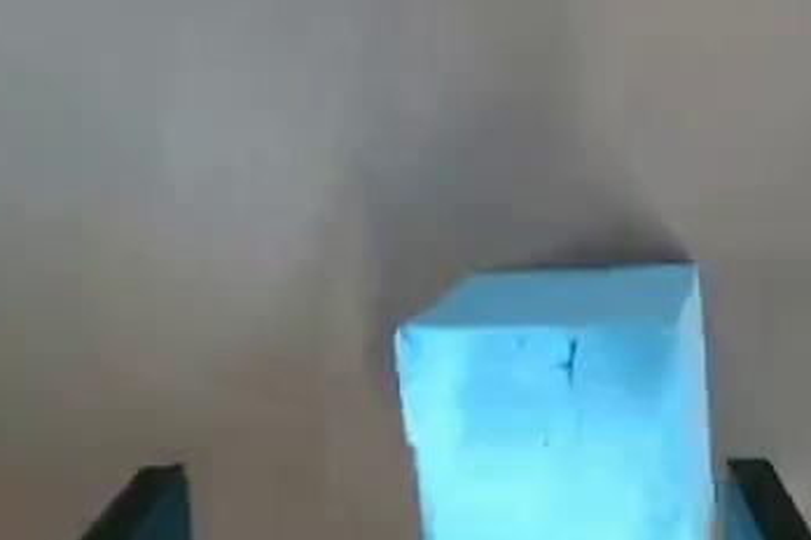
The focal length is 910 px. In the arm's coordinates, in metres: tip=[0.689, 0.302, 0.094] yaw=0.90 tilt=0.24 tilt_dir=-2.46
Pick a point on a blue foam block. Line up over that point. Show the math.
Blue foam block: at (559, 440)
Spot straight below the gripper: (507, 409)
Gap right in the picture ≈ 0.011 m
Gap up in the picture ≈ -0.006 m
Picture right, in the arm's axes = (cos(yaw), sin(yaw)) = (cos(0.90), sin(0.90)) = (0.622, 0.783)
Picture up, in the arm's axes = (-sin(yaw), cos(yaw)) = (-0.783, 0.622)
Move = gap right × picture right + gap up × picture up = 0.011 × (0.622, 0.783) + (-0.006) × (-0.783, 0.622) = (0.012, 0.005) m
Goal = tip + move = (0.689, 0.302) + (0.012, 0.005) = (0.701, 0.307) m
Distance to move = √(0.012² + 0.005²) = 0.013 m
Already lined up (within 0.02 m)? 0.013 < 0.02, so yes
